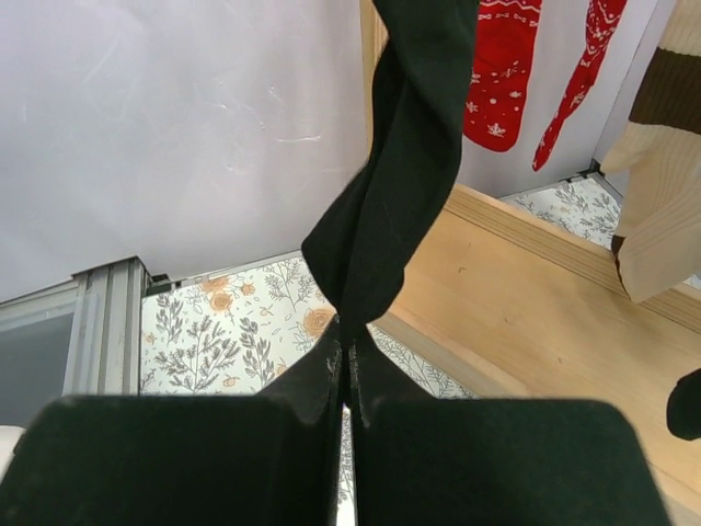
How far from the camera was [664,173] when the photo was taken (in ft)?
1.35

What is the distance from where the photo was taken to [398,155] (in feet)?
0.35

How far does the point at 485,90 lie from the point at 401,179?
1.343 feet

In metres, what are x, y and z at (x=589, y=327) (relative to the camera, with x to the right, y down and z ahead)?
(0.283, 0.070, 0.507)

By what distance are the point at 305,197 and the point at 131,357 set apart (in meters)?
0.31

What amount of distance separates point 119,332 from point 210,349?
0.430 feet

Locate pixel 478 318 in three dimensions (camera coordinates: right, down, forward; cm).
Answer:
(15.6, 6.2, 52.6)

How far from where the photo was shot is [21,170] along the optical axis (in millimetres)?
488

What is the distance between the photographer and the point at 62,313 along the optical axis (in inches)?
22.96

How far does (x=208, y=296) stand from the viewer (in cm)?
58.5

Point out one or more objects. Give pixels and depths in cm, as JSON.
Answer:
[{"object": "black sock", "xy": [400, 164], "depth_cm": 10.7}]

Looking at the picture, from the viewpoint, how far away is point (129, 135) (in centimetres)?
49.3

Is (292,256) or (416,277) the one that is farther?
(292,256)

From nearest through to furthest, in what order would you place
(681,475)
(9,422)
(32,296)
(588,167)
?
1. (681,475)
2. (9,422)
3. (32,296)
4. (588,167)

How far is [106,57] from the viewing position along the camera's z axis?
16.87 inches

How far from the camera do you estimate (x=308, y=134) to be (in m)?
0.55

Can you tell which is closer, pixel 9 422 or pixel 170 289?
pixel 9 422

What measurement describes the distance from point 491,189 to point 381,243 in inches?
25.43
